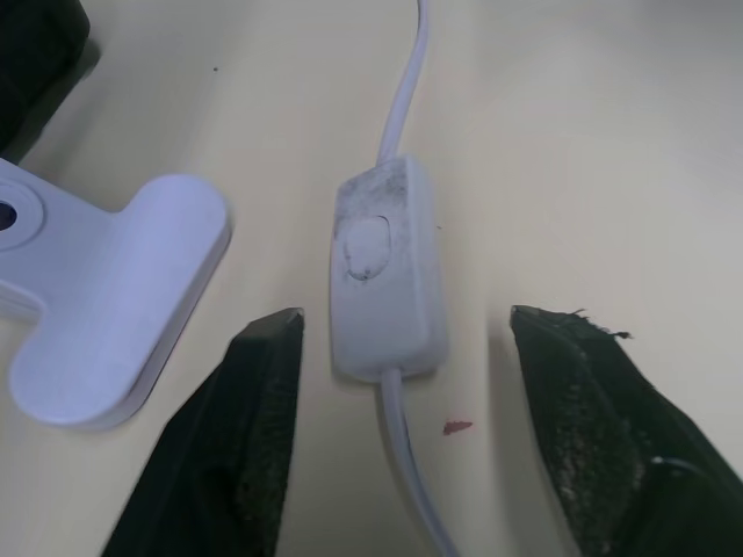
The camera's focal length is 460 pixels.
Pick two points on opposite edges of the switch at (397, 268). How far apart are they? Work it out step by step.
True size ~ 2.7 cm
Opposite edges: (331, 275), (438, 264)
Size in pixels = sqrt((438 - 331)**2 + (275 - 264)**2) = 108 px
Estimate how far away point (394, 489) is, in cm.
9.9
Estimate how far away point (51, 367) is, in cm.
10.8
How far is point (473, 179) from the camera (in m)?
0.144
